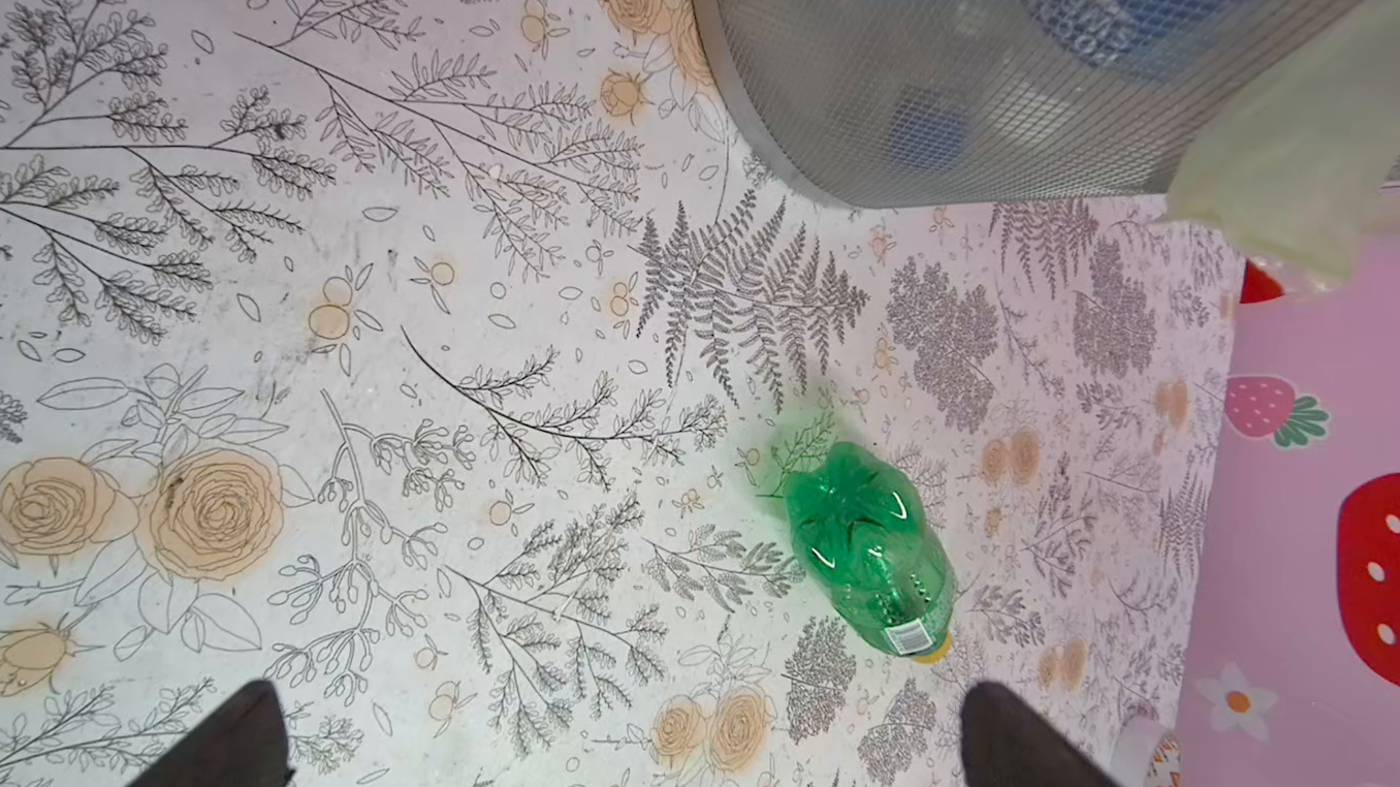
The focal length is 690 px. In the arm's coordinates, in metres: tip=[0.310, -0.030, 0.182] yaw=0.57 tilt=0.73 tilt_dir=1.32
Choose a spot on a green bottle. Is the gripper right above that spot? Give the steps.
Green bottle: at (867, 539)
Spot straight below the gripper: (344, 487)
Gap right in the picture ≈ 0.200 m
Gap up in the picture ≈ -0.036 m
Picture right, in the arm's axes = (cos(yaw), sin(yaw)) = (cos(0.57), sin(0.57)) = (0.842, 0.540)
Picture up, in the arm's axes = (-sin(yaw), cos(yaw)) = (-0.540, 0.842)
Move = gap right * picture right + gap up * picture up = 0.200 * (0.842, 0.540) + (-0.036) * (-0.540, 0.842) = (0.188, 0.078) m
Target = tip + move = (0.310, -0.030) + (0.188, 0.078) = (0.498, 0.048) m
Distance to move = sqrt(0.188^2 + 0.078^2) = 0.204 m
Lined up (within 0.02 m)? 0.204 >= 0.02, so no
